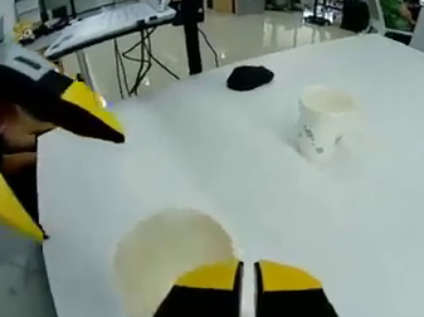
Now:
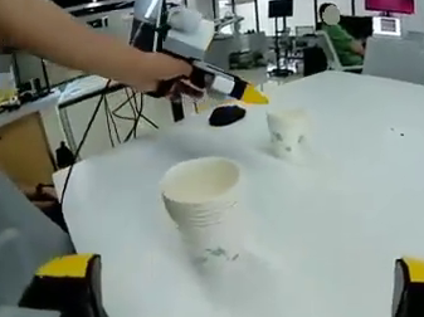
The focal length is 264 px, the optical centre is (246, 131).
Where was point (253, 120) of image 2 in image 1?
[281, 89]
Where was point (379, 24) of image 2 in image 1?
out of view
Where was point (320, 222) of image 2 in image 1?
[341, 276]
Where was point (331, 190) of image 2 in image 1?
[364, 225]
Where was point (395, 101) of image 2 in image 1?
out of view
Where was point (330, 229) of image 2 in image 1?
[351, 291]
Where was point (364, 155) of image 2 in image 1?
[410, 171]
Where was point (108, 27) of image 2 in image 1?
out of view
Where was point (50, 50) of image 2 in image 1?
moved
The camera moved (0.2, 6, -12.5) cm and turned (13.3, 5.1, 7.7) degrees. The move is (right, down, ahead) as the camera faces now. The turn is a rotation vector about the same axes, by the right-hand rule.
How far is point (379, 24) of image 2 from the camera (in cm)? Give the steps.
In image 1: out of view, so can't triangulate
Depth ≈ 244.3 cm
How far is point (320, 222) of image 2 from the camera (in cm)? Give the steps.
In image 1: (341, 276)
Lens distortion: too large to triangulate
Depth ≈ 31.1 cm
